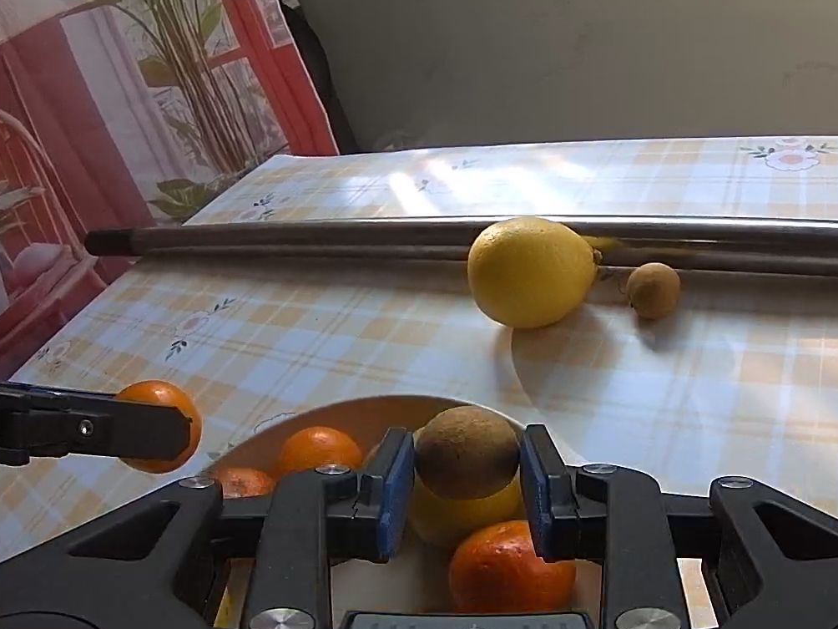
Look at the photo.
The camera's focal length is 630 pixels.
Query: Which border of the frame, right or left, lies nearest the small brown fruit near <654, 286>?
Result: right
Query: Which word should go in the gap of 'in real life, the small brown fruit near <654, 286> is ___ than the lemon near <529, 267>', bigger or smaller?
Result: smaller
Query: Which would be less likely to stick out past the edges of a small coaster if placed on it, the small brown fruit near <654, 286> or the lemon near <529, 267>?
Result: the small brown fruit
